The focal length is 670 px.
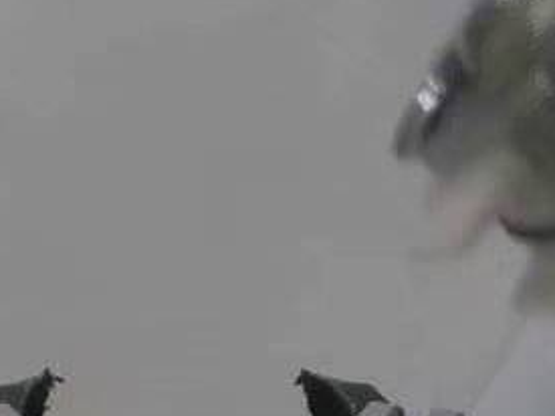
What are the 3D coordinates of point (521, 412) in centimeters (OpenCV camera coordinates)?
(19.4, 16.7, 58.2)

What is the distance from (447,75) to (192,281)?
0.288 meters

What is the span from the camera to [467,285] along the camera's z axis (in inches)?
26.04

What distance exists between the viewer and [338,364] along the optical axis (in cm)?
62.5

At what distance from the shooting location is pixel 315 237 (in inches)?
24.89

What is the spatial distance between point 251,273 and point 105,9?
0.924 feet

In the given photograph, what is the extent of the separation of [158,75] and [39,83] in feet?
0.365

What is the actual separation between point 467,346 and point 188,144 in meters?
0.314

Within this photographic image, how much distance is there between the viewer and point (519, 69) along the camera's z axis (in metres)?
0.266

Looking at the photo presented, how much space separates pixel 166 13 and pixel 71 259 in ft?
0.811

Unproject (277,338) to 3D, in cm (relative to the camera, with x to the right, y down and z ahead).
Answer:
(-0.2, 11.8, 61.2)

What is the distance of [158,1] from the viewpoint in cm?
62.7

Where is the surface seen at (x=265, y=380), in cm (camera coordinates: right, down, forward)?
(-1.2, 15.6, 60.5)

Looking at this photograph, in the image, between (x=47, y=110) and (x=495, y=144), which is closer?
(x=495, y=144)

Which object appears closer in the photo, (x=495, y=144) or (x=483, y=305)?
(x=495, y=144)

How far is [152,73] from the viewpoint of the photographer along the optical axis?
618 mm

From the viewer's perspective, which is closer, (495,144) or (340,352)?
(495,144)

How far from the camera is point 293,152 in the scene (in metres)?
0.638

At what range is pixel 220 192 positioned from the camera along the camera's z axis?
0.618m

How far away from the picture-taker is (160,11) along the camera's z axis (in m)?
0.626

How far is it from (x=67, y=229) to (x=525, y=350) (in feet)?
1.379
